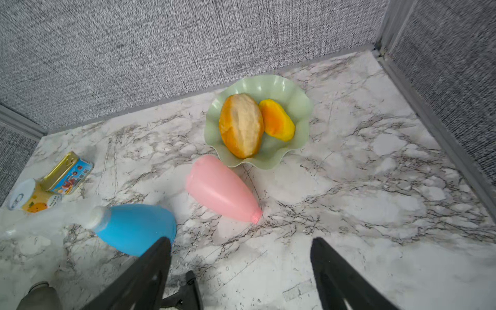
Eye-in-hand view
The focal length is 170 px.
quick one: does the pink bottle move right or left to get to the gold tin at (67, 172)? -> left
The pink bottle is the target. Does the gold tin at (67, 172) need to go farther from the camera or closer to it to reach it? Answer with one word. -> closer
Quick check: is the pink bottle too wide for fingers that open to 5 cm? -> Yes.
